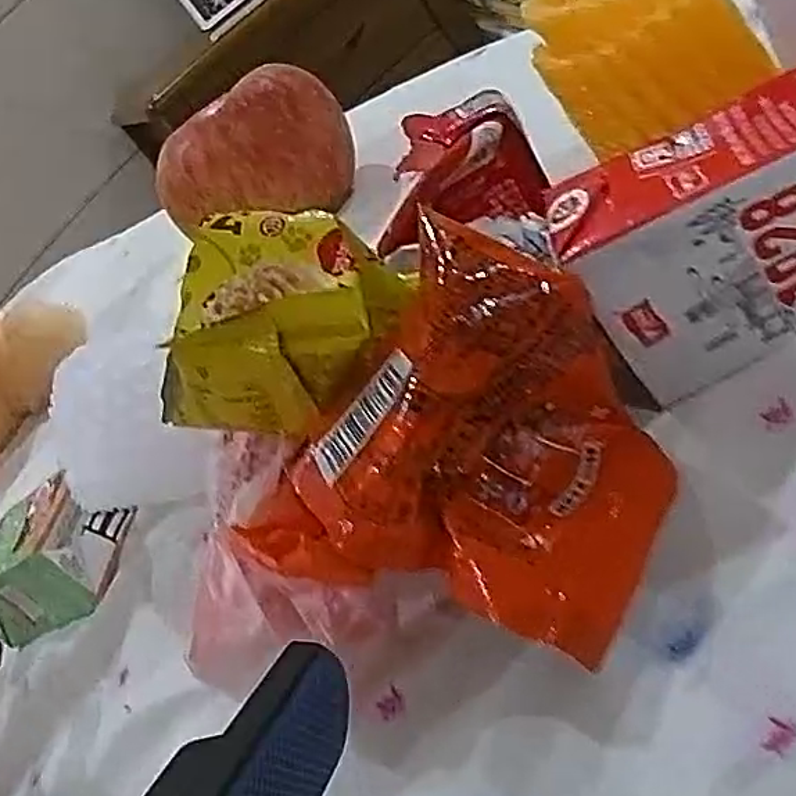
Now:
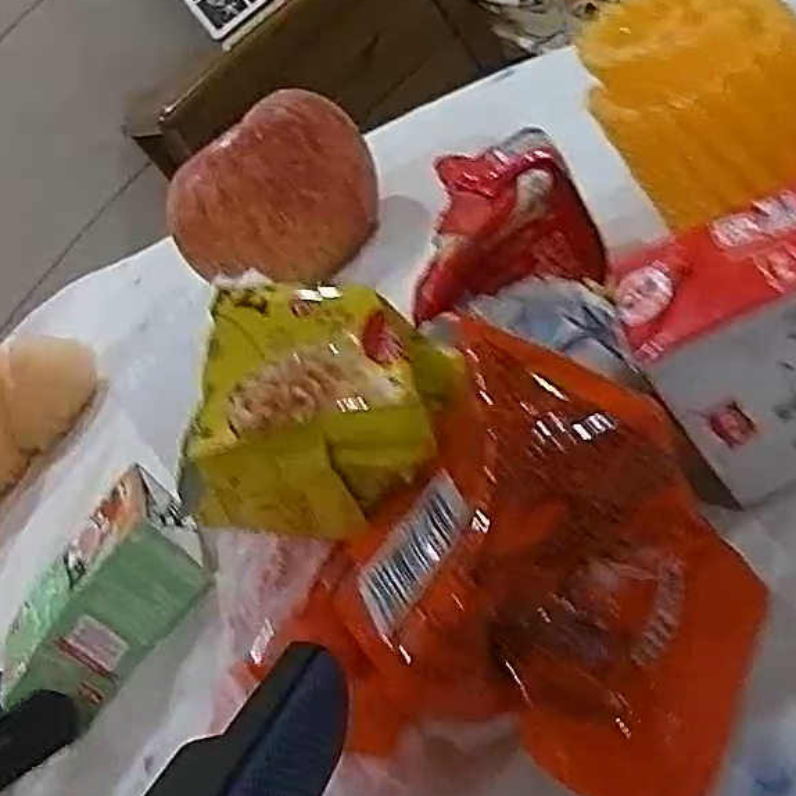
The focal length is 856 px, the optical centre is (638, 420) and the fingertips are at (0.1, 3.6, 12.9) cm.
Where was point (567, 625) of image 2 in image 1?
[494, 481]
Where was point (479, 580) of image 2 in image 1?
[417, 418]
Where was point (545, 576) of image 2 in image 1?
[476, 434]
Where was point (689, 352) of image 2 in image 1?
[604, 254]
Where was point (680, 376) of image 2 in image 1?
[598, 277]
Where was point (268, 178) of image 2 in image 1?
[251, 143]
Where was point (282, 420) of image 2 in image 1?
[245, 318]
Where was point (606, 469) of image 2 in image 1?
[533, 329]
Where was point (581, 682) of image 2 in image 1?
[504, 527]
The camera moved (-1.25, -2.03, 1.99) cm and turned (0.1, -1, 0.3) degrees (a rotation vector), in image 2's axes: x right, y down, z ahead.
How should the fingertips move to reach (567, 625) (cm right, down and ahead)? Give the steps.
Same point in image 1: (494, 481)
Lens distortion: small
Without the rotation = (494, 481) rotated by (-0.1, 1, -0.3) degrees = (510, 483)
Shift in y = 483 − 625 = -142 px
Pixels from centre = 483 − 420 = 63 px
Depth = (focal length × move down − pixels from centre × move ahead) ÷ shift = (856 × (-2.03) − 63 × 1.99) ÷ (-142) = (-1737.68 − 125.37) ÷ (-142) = -1863.05 ÷ (-142) = 13.1 cm
Right of the camera = (x − centre x) × depth ÷ focal length = (567 − 638) × 13.1 ÷ 856 = -1.1 cm
Down from the camera = (y − centre y) × depth ÷ focal length = (625 − 420) × 13.1 ÷ 856 = 3.1 cm
From the fingertips = (right, down, depth) − fingertips = (-1.1, 3.1, 13.1) − (0.1, 3.6, 12.9) = (-1.2, -0.5, 0.2) cm
Would the fingertips close on that exact spot? yes
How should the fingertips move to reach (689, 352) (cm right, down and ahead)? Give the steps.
Same point in image 1: (604, 254)
Lens distortion: small
Without the rotation = (604, 254) rotated by (-0.1, 1, -0.3) degrees = (618, 256)
Shift in y = 256 − 352 = -96 px
Pixels from centre = 256 − 420 = -164 px
Depth = (focal length × move down − pixels from centre × move ahead) ÷ shift = (856 × (-2.03) − (-164) × 1.99) ÷ (-96) = (-1737.68 − (-326.36)) ÷ (-96) = -1411.32 ÷ (-96) = 14.7 cm
Right of the camera = (x − centre x) × depth ÷ focal length = (689 − 638) × 14.7 ÷ 856 = 0.9 cm
Down from the camera = (y − centre y) × depth ÷ focal length = (352 − 420) × 14.7 ÷ 856 = -1.2 cm
From the fingertips = (right, down, depth) − fingertips = (0.9, -1.2, 14.7) − (0.1, 3.6, 12.9) = (0.8, -4.8, 1.8) cm
Would the fingertips close on that exact spot? no
